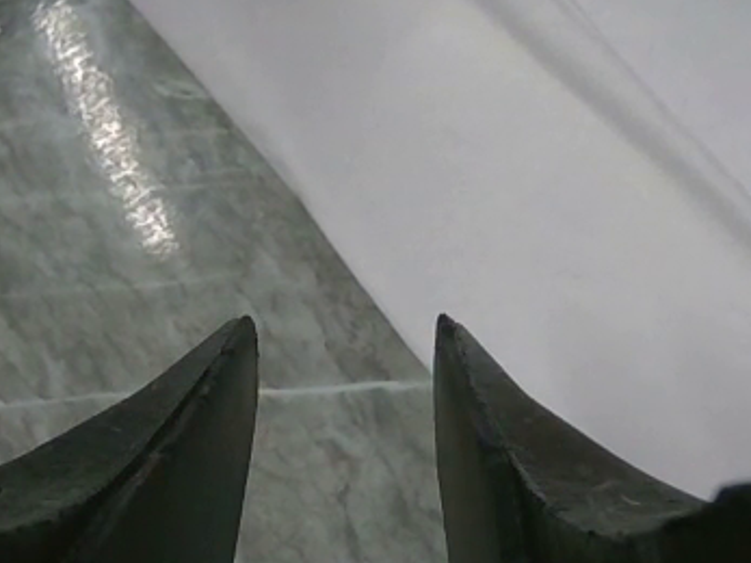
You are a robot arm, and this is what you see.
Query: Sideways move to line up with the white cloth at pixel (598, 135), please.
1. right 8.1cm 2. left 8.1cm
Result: 1
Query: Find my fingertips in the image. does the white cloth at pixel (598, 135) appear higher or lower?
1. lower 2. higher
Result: 2
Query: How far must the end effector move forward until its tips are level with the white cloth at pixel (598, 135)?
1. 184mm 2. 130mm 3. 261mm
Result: 2
